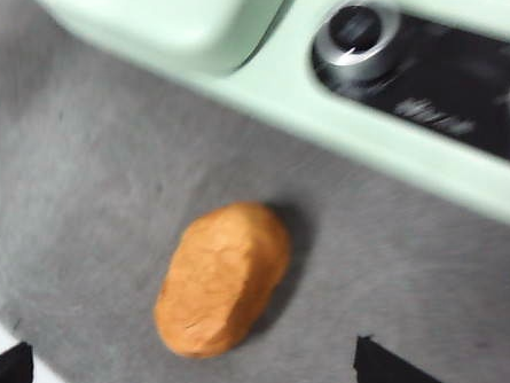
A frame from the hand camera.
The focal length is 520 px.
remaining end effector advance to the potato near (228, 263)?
0.133m along the approach axis.
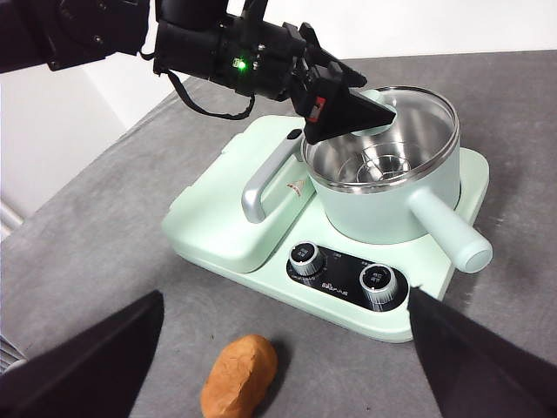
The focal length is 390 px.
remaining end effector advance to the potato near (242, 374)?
0.191m along the approach axis.
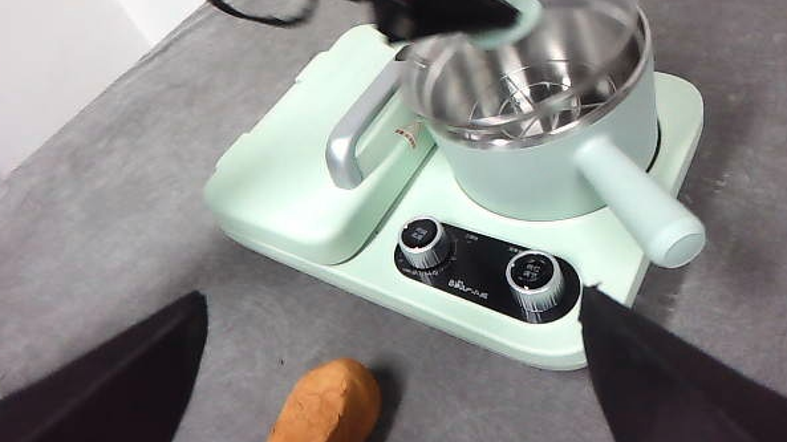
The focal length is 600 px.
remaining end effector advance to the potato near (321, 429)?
0.186m along the approach axis.
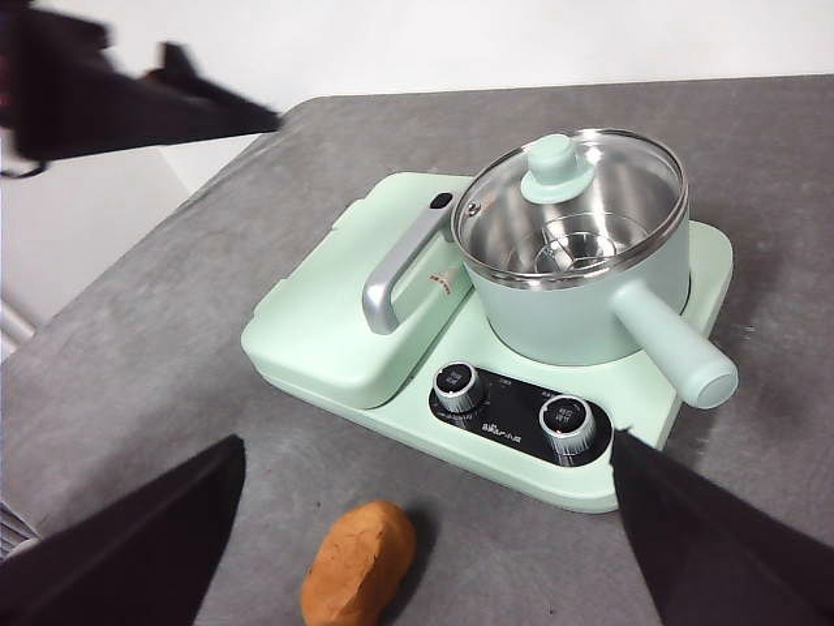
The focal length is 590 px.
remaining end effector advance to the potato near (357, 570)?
0.186m along the approach axis.
